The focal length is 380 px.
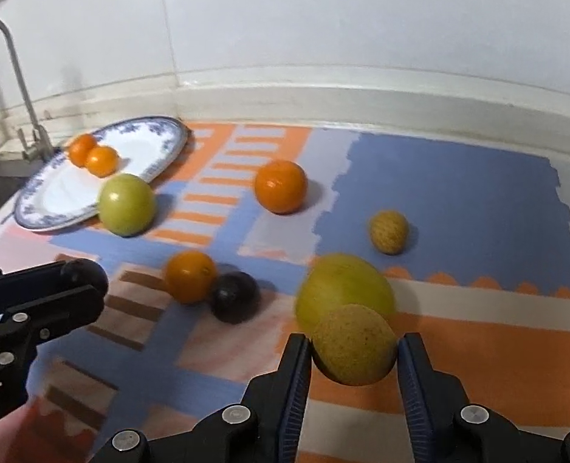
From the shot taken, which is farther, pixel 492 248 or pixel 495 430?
pixel 492 248

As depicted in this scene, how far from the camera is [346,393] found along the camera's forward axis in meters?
0.165

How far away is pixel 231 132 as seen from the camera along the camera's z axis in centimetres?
39.5

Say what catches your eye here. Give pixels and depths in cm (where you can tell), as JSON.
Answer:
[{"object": "white tiled wall", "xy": [409, 2], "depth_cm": 29.3}, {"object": "curved tap", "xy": [16, 60]}]

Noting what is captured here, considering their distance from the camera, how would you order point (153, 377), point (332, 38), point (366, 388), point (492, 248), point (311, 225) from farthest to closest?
point (332, 38) > point (311, 225) > point (492, 248) > point (153, 377) > point (366, 388)

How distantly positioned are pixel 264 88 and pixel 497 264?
0.304 metres

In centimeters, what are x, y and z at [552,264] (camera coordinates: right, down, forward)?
(17.5, 2.1, 20.1)

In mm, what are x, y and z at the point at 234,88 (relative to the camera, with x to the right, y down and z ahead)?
(-63, -163, 407)

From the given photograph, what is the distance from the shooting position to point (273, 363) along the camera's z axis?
0.603 ft

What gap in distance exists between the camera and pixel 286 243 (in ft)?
0.833

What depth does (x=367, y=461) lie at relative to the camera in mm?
137

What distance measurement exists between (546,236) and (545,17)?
216mm

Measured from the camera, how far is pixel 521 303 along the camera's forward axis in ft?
0.604

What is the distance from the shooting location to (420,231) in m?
0.244

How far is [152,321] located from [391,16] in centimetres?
33.0

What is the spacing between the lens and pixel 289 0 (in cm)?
33.2

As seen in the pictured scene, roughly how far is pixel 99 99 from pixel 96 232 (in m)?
0.299

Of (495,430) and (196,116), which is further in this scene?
(196,116)
